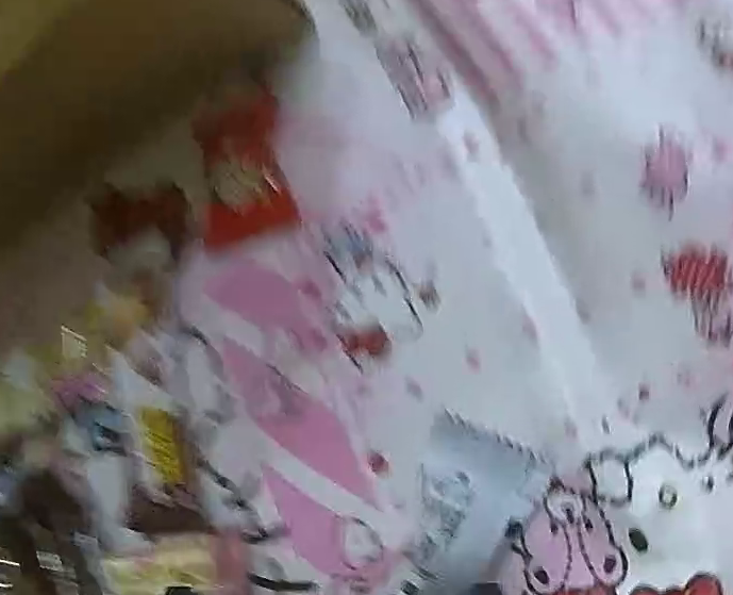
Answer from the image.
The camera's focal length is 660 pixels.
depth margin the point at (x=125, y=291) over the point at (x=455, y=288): 4.2 cm
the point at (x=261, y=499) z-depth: 16.7 cm
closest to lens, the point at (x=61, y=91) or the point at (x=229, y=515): The point at (x=61, y=91)
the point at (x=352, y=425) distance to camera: 16.0 cm
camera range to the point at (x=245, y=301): 18.0 cm
